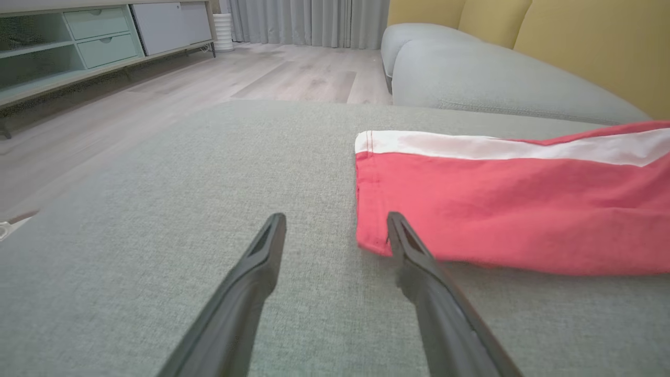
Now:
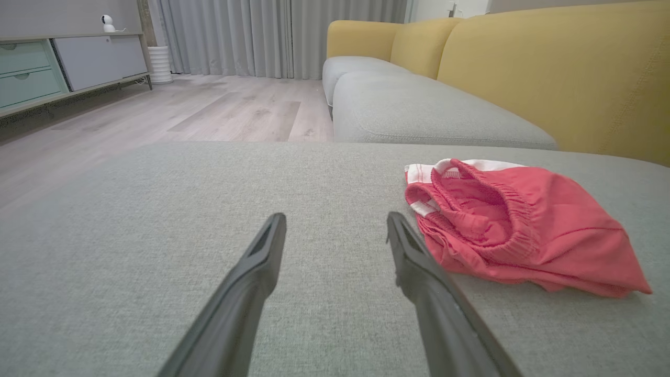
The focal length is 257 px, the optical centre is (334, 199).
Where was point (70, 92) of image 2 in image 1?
[145, 56]
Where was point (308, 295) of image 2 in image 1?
hidden
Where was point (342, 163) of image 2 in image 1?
[426, 124]
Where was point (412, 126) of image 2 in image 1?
[491, 96]
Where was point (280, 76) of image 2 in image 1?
[336, 46]
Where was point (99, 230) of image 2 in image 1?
[205, 167]
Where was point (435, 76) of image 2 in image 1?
[512, 46]
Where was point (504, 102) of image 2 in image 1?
[596, 78]
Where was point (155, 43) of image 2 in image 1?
[219, 10]
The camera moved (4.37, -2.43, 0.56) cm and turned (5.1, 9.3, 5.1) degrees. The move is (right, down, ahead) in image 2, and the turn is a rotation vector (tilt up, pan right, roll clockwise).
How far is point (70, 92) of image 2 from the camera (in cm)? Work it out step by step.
Same point in image 1: (145, 56)
Lens distortion: too large to triangulate
Depth by eye ≈ 157.4 cm
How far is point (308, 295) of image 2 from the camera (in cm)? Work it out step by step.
Same point in image 1: hidden, so can't triangulate
Depth by eye ≈ 17.3 cm
